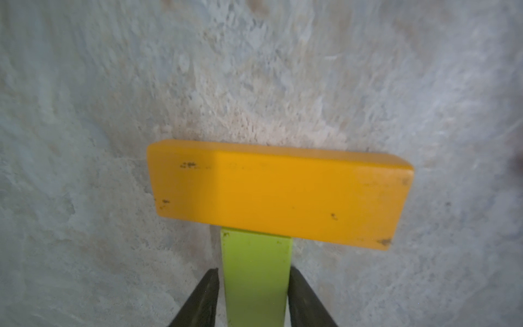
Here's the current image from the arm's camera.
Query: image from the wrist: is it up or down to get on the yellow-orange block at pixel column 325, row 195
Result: up
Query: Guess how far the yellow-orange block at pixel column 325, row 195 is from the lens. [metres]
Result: 0.060 m
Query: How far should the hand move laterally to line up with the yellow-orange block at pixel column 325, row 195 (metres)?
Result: right by 0.024 m
